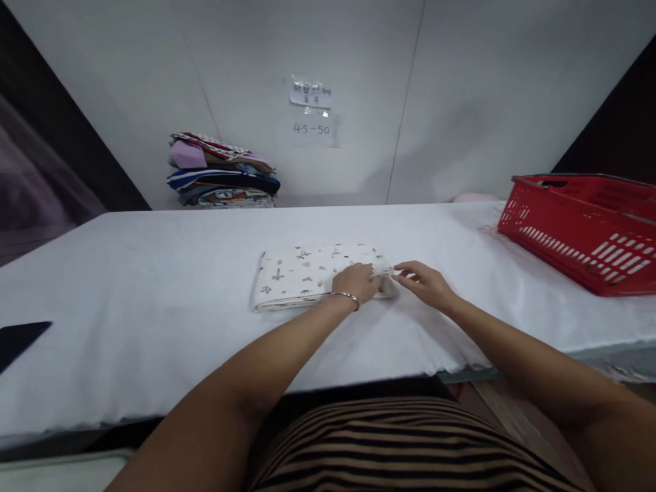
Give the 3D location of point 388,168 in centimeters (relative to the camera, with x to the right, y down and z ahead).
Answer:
(41.8, -69.8, 142.2)

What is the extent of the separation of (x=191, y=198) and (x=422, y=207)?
1066 mm

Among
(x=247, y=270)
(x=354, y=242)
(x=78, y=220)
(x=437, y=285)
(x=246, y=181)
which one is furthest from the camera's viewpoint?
(x=78, y=220)

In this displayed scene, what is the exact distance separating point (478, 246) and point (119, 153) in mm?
1649

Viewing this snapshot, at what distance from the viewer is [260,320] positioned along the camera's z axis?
437mm

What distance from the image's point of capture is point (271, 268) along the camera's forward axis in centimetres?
52.9

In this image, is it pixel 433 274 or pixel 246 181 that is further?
pixel 246 181

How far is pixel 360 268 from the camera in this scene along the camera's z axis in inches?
16.75

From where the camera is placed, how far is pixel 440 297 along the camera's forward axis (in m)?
0.345

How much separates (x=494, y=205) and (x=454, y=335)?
929 mm

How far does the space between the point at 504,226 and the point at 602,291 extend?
336 mm

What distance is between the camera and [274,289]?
1.501 ft

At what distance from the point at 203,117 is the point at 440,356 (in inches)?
56.66

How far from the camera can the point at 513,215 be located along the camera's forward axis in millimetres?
642

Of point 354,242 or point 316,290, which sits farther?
point 354,242

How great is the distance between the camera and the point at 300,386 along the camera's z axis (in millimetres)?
325

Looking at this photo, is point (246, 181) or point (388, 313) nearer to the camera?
point (388, 313)

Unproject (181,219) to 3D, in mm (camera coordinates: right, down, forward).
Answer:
(-577, -140, 888)

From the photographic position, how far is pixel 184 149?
947 millimetres

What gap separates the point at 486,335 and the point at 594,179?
841 millimetres

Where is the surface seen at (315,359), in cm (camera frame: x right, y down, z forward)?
(-1.9, 25.1, 35.5)

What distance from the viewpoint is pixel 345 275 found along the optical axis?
1.370 ft

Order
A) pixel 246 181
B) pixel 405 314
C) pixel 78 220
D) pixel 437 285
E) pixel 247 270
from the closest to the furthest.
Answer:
1. pixel 437 285
2. pixel 405 314
3. pixel 247 270
4. pixel 246 181
5. pixel 78 220
